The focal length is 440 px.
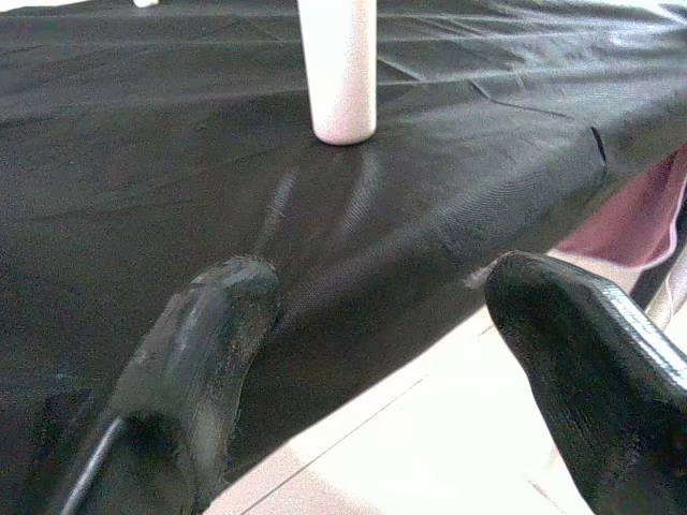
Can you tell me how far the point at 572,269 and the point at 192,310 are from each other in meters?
0.068

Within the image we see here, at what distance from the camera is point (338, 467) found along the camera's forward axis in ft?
2.730

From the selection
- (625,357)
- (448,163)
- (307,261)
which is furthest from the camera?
(448,163)

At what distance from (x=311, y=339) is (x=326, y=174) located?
8.4cm

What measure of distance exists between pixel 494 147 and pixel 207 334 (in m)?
0.178

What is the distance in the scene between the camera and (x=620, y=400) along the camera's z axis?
0.201ft

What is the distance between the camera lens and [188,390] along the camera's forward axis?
0.197ft

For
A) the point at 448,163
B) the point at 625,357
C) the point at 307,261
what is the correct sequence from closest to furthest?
the point at 625,357, the point at 307,261, the point at 448,163

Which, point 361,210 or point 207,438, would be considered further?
point 361,210

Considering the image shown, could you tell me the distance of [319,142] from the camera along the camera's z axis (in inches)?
8.02

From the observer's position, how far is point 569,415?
7.2 cm

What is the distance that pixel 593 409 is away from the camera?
66 millimetres

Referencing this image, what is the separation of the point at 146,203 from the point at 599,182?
0.210 meters

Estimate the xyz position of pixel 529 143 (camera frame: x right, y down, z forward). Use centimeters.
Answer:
(8.9, -5.6, 21.1)

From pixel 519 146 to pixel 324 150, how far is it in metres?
0.093

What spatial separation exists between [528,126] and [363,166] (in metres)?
0.102

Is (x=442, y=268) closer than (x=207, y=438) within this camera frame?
No

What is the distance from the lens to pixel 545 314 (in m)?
0.077

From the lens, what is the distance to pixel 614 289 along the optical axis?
74 millimetres

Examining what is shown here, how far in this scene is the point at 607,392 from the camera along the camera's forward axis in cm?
6.3

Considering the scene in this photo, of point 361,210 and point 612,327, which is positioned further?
point 361,210

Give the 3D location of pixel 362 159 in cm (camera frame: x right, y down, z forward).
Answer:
(0.7, -4.3, 19.1)

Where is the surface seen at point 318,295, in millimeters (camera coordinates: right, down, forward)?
(-8, 11, 122)
